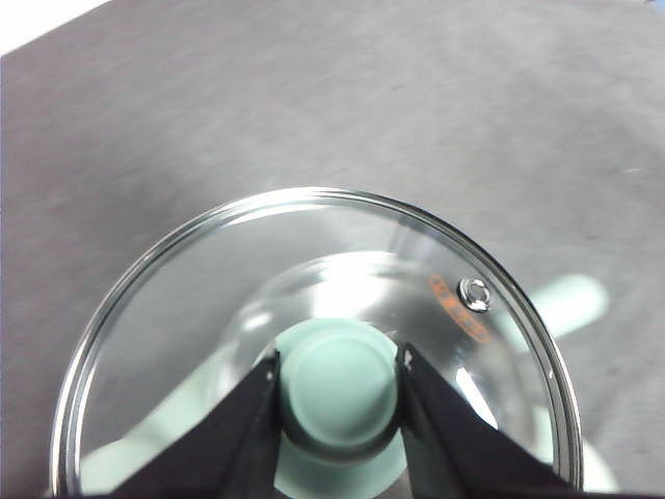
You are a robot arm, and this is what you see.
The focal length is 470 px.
Between point <481, 261> and point <313, 469>, which is nearer the lens?
Answer: point <313, 469>
Between point <290, 424> and point <573, 169>, which is nearer the lens?
Answer: point <290, 424>
Between point <446, 130> and point <115, 357>, which is nearer the lens?
Answer: point <115, 357>
